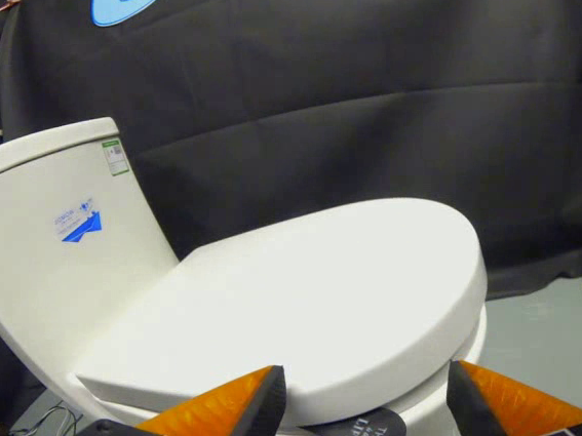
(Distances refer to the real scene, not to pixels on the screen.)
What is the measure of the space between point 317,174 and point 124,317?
522 millimetres

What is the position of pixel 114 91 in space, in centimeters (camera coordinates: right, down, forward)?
(-49.4, -37.9, 75.3)

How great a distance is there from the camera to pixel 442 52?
0.586 meters

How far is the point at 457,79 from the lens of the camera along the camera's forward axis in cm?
60.1

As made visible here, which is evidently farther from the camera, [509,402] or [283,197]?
[283,197]

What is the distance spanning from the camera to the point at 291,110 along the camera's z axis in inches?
27.56

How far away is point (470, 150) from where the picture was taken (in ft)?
2.135

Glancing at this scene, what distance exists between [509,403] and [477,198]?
27.95 inches

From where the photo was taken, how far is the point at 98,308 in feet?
1.147

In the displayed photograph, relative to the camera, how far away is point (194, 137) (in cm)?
76.1

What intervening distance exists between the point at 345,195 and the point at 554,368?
0.637 m

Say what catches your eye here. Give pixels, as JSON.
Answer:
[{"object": "tank", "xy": [43, 247]}, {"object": "lid", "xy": [317, 299]}]

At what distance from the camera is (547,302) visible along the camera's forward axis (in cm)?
64.9

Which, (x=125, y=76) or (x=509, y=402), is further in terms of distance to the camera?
(x=125, y=76)

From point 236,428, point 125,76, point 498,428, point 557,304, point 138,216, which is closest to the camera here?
point 498,428

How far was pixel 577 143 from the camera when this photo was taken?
0.577 meters

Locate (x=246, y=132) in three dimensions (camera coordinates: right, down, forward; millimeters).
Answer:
(-106, -218, 735)

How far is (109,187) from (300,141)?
425 millimetres
